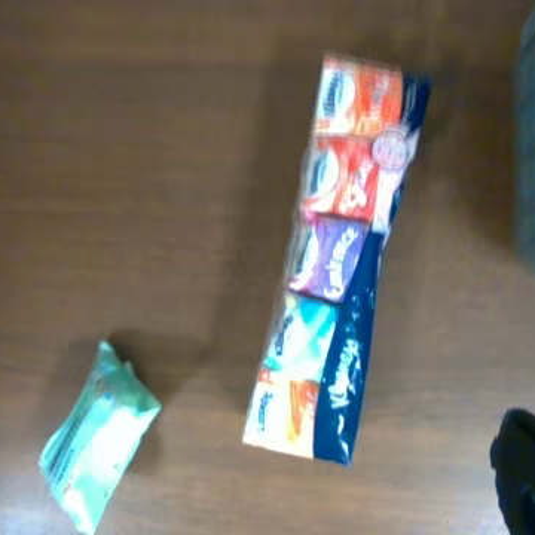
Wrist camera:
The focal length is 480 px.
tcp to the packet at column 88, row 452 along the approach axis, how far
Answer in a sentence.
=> The gripper's remaining advance to be level with the packet at column 88, row 452 is 17.3 cm.
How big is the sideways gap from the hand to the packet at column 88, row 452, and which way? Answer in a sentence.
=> Lining my fingers up with the packet at column 88, row 452 takes a sideways move of 11.8 cm to the left.
